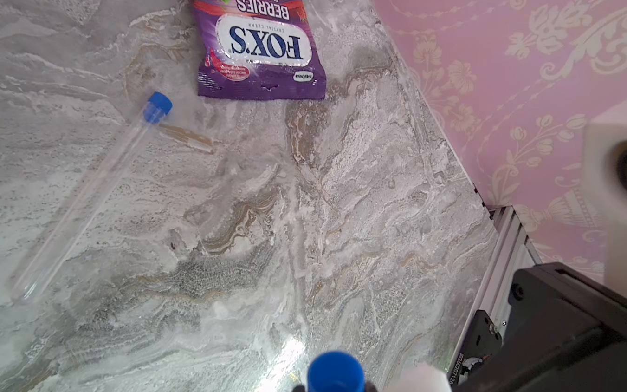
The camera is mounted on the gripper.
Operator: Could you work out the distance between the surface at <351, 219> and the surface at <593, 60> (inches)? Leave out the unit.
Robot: 14.4
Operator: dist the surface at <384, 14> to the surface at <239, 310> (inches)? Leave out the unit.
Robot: 18.7
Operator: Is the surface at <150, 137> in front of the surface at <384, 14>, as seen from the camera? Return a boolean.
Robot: true
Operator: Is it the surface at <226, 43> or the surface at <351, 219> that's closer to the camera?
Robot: surface at <226, 43>
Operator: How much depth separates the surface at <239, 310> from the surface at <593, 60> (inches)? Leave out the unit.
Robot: 4.6
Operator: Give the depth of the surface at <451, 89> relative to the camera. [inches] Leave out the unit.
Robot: 20.4
